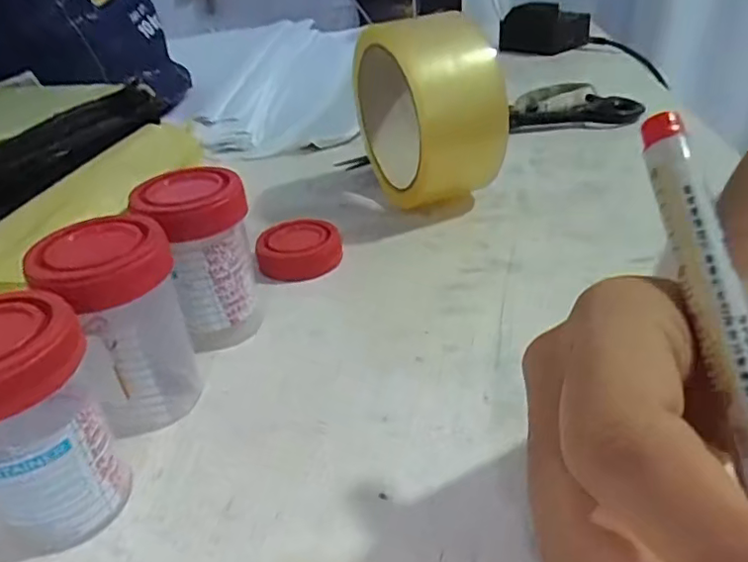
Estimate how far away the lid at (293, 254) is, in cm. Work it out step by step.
Endpoints: (254, 250), (343, 250)
True size ≈ 4.5 cm
Size in pixels = 343 - 254 = 89 px
Focal length ≈ 580 px
Depth = focal length · true size / size in pixels = 580 · 4.5 / 89 = 29.3 cm
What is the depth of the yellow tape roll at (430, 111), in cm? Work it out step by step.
Endpoints: (432, 13), (430, 204)
True size ≈ 11.2 cm
Size in pixels = √((432 - 430)² + (204 - 13)²) = 191 px
Depth = focal length · true size / size in pixels = 580 · 11.2 / 191 = 34.0 cm
